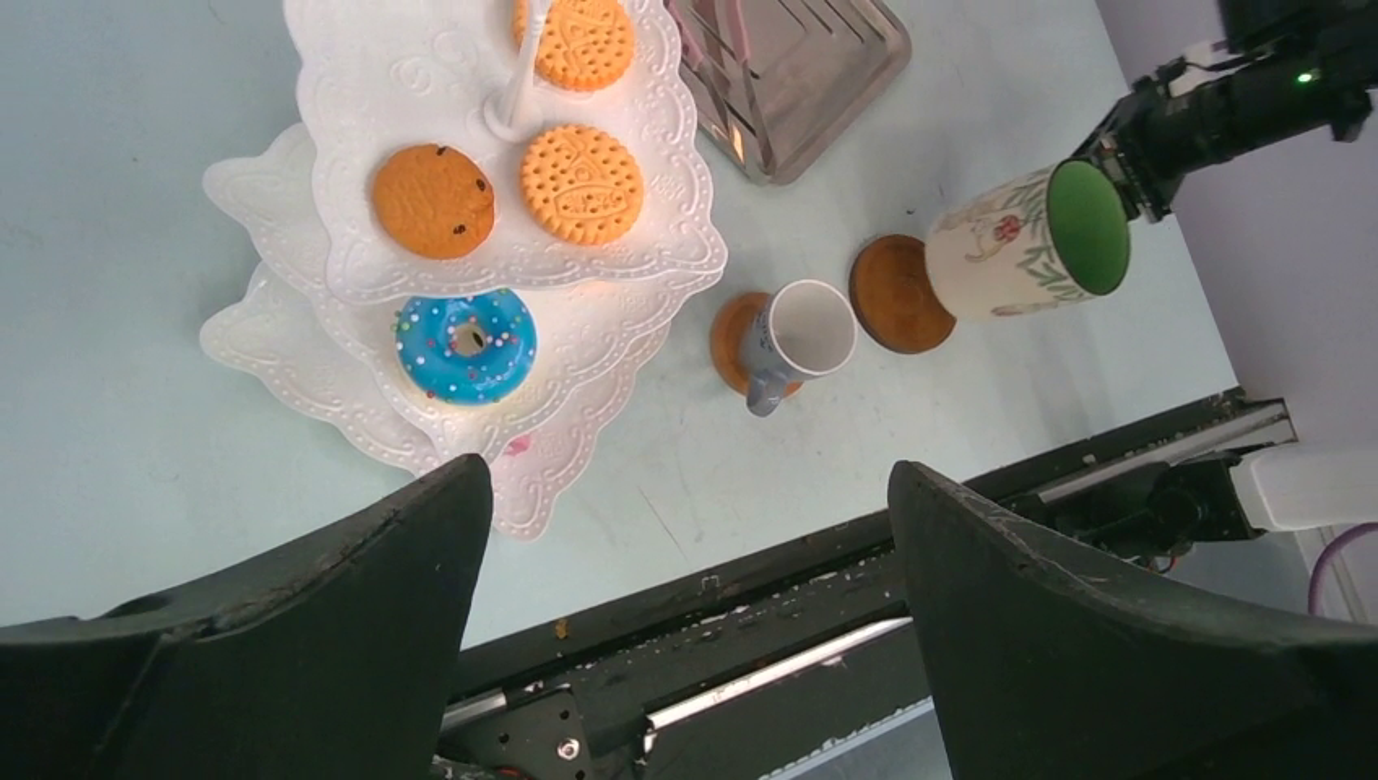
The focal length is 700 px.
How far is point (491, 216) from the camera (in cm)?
25.8
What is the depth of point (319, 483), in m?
0.450
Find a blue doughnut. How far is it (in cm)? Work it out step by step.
Location: (467, 337)
Edges: (399, 355), (536, 342)
Apparent size = √((536 − 399)² + (355 − 342)²) = 138 px
Real size ≈ 6.5 cm
Distance from the camera = focal length × real size / apparent size = 700 × 6.5 / 138 = 33.0 cm
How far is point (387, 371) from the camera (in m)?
0.340
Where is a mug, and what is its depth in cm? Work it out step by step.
Location: (801, 333)
Edges: (746, 370), (848, 304)
Apparent size = √((848 − 746)² + (370 − 304)²) = 121 px
Real size ≈ 8.8 cm
Distance from the camera = focal length × real size / apparent size = 700 × 8.8 / 121 = 50.9 cm
